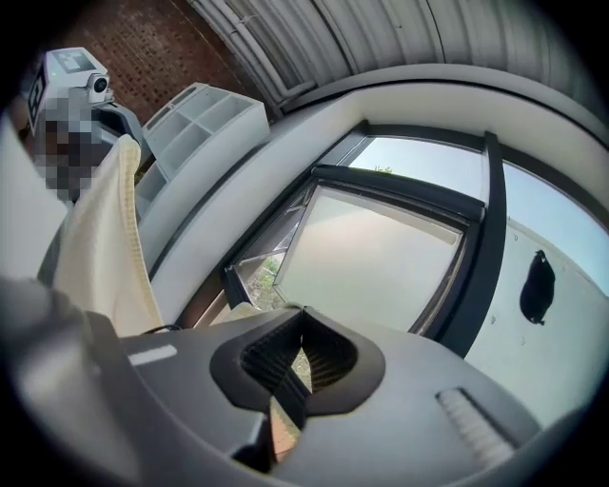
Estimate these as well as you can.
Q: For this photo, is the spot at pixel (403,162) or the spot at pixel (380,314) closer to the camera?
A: Should be the spot at pixel (380,314).
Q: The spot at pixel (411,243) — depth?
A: Its depth is about 19.6 in.
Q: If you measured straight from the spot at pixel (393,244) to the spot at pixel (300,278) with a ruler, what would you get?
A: They're about 21.0 in apart.
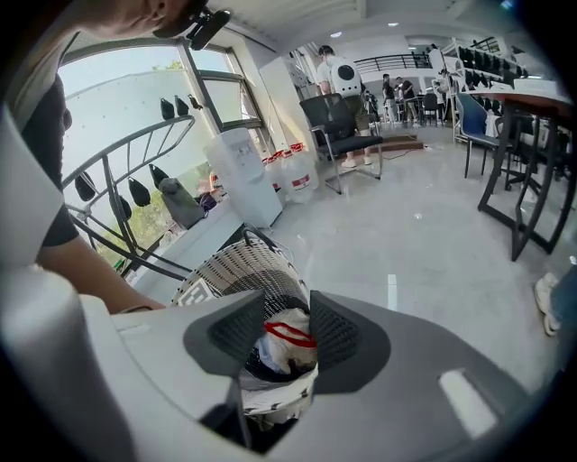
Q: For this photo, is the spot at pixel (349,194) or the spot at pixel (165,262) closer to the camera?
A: Should be the spot at pixel (165,262).
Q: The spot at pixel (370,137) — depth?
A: Its depth is about 39.6 in.
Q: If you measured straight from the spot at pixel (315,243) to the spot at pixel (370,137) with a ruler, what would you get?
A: They're about 42.6 in apart.
